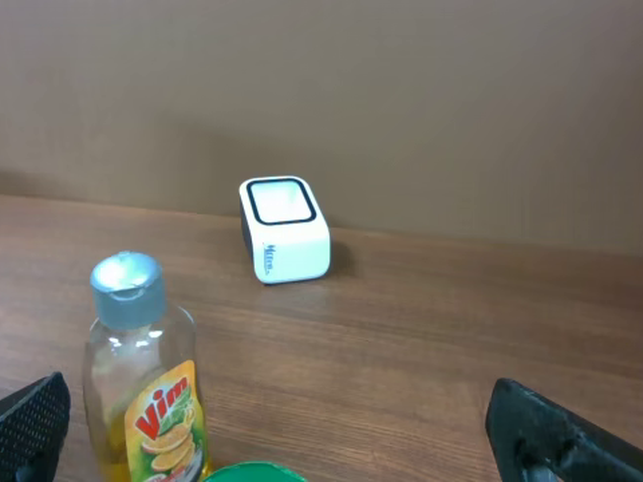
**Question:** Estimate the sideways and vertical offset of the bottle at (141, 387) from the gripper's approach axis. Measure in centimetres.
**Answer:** left 6.4 centimetres; down 7.5 centimetres

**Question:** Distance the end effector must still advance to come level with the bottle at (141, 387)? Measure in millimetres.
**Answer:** about 82 millimetres

